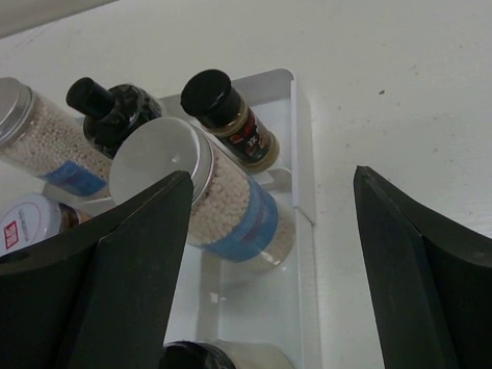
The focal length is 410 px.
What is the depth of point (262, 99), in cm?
40.6
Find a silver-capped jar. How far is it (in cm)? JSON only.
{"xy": [7, 121], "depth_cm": 29.2}
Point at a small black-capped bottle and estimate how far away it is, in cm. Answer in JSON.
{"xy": [208, 100], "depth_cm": 29.3}
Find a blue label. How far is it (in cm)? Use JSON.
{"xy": [250, 236], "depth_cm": 26.4}
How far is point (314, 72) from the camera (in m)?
0.41
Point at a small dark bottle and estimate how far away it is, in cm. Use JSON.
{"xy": [119, 110], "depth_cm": 30.5}
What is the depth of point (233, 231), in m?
0.25
